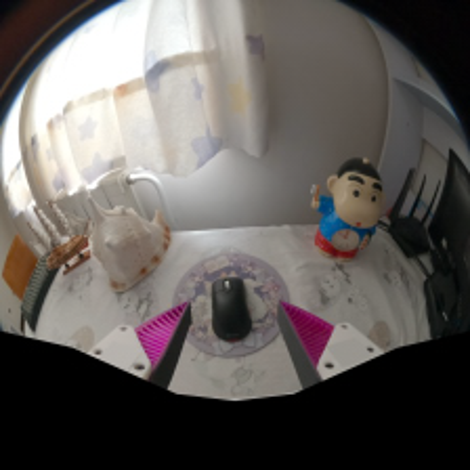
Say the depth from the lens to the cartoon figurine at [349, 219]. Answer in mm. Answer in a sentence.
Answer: The camera sees the cartoon figurine at [349, 219] at a depth of 280 mm.
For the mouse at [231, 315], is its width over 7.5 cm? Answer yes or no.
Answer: No.
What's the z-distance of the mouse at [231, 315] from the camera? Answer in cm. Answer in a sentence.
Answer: The estimated depth of the mouse at [231, 315] from the camera is 28 cm.
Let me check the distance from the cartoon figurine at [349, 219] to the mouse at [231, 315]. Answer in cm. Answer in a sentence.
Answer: From the cartoon figurine at [349, 219] to the mouse at [231, 315] it is 26 cm.
